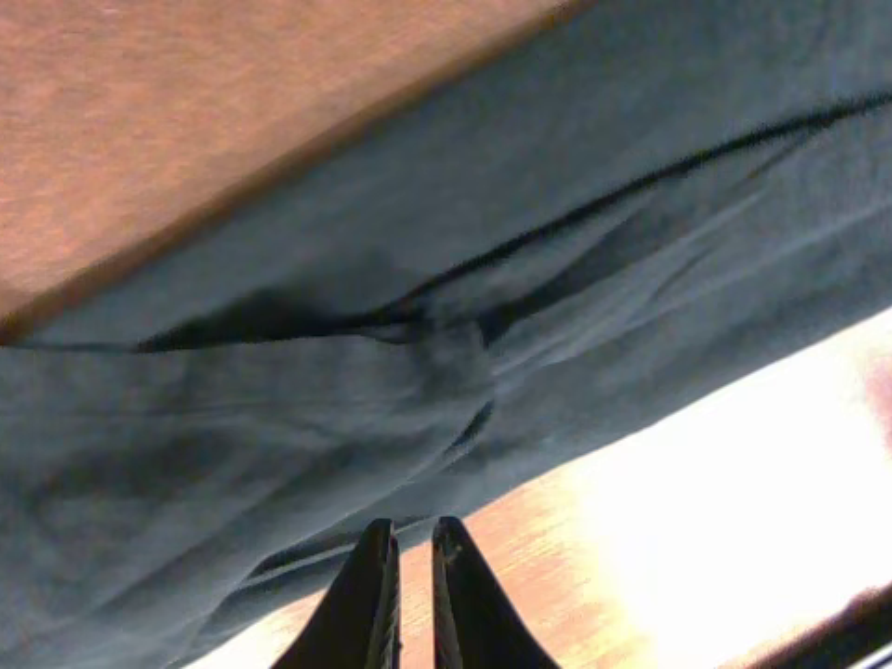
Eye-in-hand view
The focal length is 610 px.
Should you shift left or right to be lined up with the shirt seen at column 290, row 372? Answer in a sentence. To reach the shirt seen at column 290, row 372, the hand has to go left.
Along the approach direction, how far must the gripper still advance to reach the shirt seen at column 290, row 372? Answer in a sentence. Looking down the gripper's axis, the fingertips are behind the shirt seen at column 290, row 372 by 122 mm.
